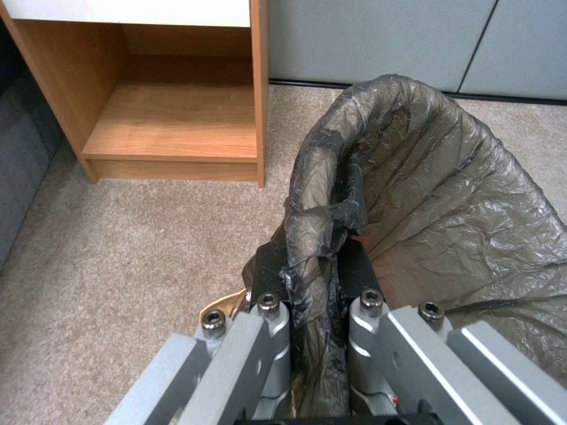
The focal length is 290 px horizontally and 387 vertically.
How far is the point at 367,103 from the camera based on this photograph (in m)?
0.14

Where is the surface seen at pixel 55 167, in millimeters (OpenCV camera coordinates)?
(-528, -83, 664)

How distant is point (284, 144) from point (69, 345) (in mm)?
534

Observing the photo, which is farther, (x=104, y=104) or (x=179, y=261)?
(x=104, y=104)

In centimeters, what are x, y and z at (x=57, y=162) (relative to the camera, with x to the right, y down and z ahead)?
(-53.1, -9.4, 67.4)

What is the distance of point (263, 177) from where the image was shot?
640 mm

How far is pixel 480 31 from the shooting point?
2.426 ft

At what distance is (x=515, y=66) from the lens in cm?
79.1

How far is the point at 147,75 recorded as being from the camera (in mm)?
738

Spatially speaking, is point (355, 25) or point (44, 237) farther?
point (355, 25)

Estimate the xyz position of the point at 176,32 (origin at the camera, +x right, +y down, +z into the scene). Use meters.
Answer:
(-0.280, -0.363, 0.757)

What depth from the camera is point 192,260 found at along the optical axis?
1.860 ft

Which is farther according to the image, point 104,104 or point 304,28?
point 304,28

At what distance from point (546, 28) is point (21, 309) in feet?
4.10

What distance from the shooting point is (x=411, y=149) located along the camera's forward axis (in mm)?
175

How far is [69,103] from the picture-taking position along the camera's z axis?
0.57m

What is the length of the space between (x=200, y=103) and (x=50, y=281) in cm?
41.1

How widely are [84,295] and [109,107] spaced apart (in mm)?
338

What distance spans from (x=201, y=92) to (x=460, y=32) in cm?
67.8

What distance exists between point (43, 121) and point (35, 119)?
0.02m

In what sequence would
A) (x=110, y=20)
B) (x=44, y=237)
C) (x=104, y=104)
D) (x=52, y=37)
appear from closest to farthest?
(x=110, y=20) < (x=52, y=37) < (x=44, y=237) < (x=104, y=104)

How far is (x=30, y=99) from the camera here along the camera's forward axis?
614 mm

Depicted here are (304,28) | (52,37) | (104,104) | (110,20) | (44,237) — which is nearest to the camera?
(110,20)
